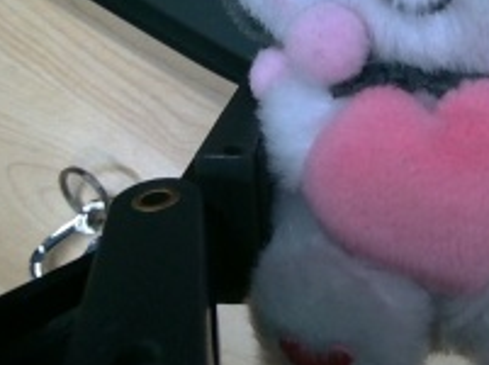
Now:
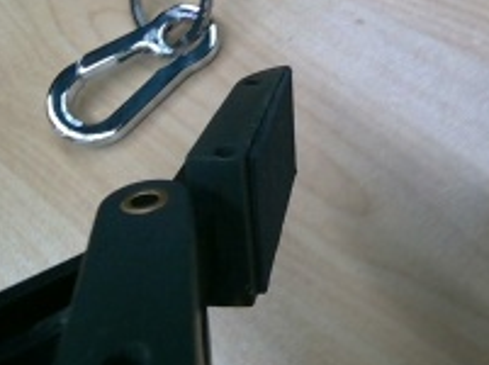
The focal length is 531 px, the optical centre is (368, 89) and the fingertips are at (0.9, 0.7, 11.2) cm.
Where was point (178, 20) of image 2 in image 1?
[94, 210]
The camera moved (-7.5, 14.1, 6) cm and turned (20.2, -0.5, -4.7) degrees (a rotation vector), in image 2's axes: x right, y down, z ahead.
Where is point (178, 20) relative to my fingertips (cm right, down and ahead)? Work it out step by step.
In image 1: (94, 210)
Lens distortion: small
With the camera's turn undone = (94, 210) rotated by (-20.2, 0.5, 4.7) degrees = (40, 404)
Parallax in y = 404 − 20 = 384 px
Pixels from centre = 404 − 89 = 315 px
Depth = (focal length × move down − pixels from centre × move ahead) ÷ parallax = (531 × 14.1 − 315 × 6) ÷ 384 = (7487.1 − 1890) ÷ 384 = 5597.1 ÷ 384 = 14.6 cm
Right of the camera = (x − centre x) × depth ÷ focal length = (178 − 368) × 14.6 ÷ 531 = -5.2 cm
Down from the camera = (y − centre y) × depth ÷ focal length = (20 − 89) × 14.6 ÷ 531 = -1.9 cm
Offset = (right, down, depth) − fingertips = (-5.2, -1.9, 14.6) − (0.9, 0.7, 11.2) = (-6.1, -2.6, 3.4) cm
Is that point where the fingertips would close? no
